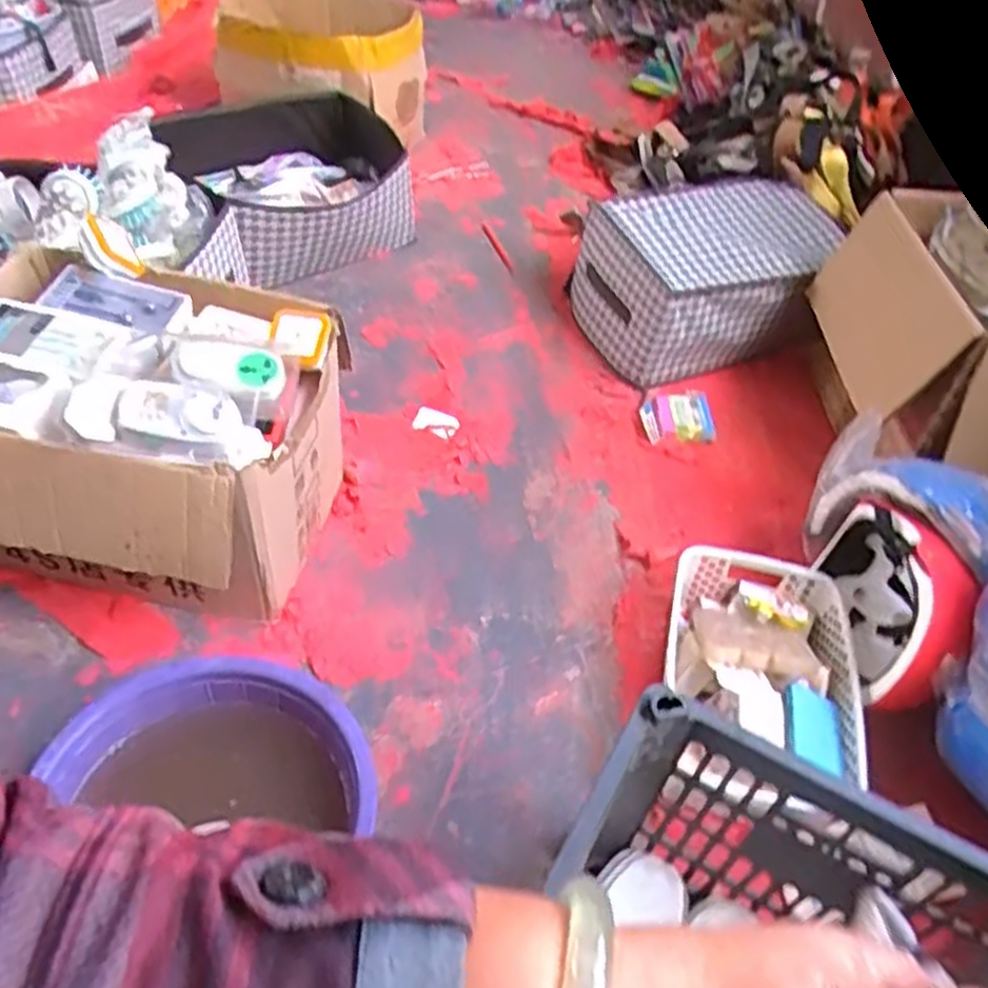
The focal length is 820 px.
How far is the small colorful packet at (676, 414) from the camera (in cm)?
125.6
